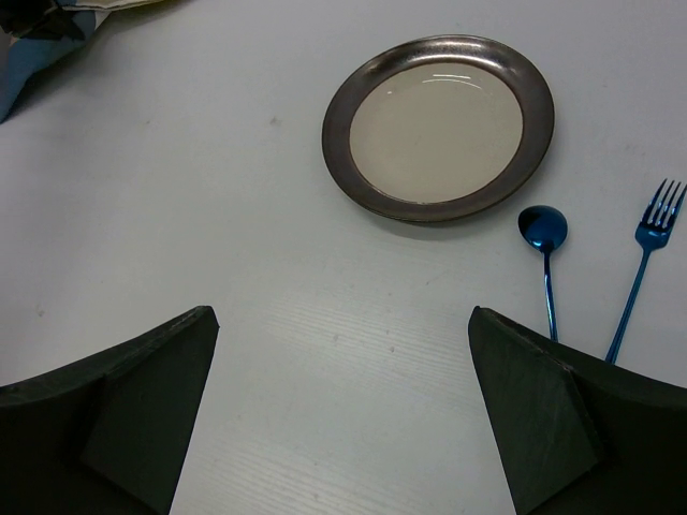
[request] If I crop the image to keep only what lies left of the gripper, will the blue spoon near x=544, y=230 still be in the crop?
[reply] No.
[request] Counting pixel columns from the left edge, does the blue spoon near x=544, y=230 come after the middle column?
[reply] Yes.
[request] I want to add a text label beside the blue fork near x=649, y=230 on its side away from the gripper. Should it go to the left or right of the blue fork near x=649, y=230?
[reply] Right.
